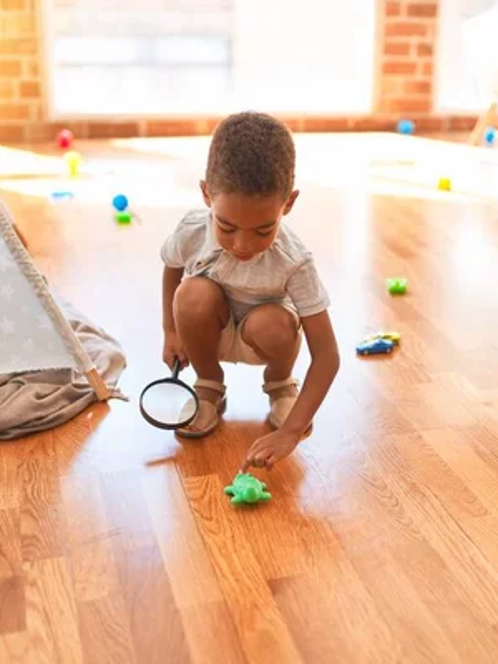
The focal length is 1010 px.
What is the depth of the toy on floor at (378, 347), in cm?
216.0
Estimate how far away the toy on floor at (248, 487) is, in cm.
155.4
